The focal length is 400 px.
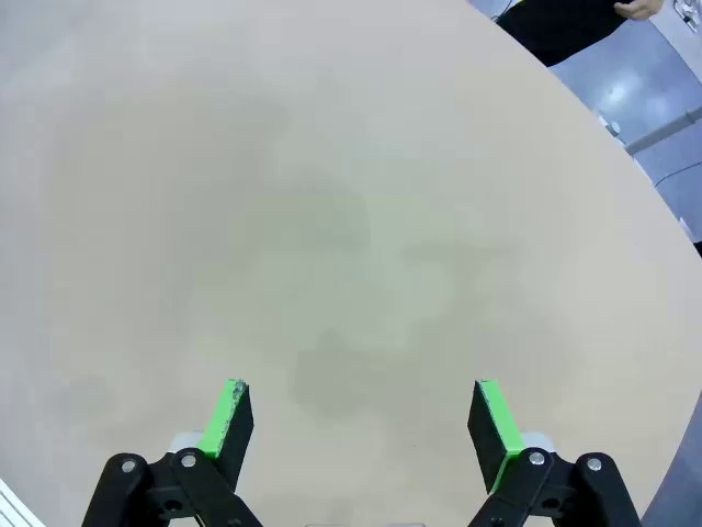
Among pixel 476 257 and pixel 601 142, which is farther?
pixel 601 142

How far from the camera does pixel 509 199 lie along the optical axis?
28.7cm

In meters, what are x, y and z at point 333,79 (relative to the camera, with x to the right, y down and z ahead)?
(-0.014, -0.143, 0.276)

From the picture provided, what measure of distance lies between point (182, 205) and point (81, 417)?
0.535 feet

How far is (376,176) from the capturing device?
0.887 feet

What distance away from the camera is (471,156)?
0.287 meters

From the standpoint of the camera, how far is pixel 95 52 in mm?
246

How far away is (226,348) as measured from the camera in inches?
9.36

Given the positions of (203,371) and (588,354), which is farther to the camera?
(588,354)

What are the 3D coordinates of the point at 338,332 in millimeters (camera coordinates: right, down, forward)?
(-9, 39, 251)

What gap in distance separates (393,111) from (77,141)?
242 mm

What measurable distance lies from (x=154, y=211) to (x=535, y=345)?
0.949ft

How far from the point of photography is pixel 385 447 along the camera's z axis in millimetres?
246

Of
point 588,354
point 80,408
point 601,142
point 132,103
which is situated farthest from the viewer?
point 601,142

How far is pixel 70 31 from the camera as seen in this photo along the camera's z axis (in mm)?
244

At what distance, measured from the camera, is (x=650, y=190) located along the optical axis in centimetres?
32.5

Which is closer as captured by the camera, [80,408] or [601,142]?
[80,408]

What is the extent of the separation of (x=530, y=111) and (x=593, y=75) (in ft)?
5.419

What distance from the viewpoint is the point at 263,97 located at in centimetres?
26.5

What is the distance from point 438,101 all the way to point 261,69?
138mm

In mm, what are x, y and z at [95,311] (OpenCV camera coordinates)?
(-171, 27, 225)

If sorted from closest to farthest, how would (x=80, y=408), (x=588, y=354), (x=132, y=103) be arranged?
(x=80, y=408), (x=132, y=103), (x=588, y=354)

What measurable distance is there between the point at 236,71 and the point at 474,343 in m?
0.264
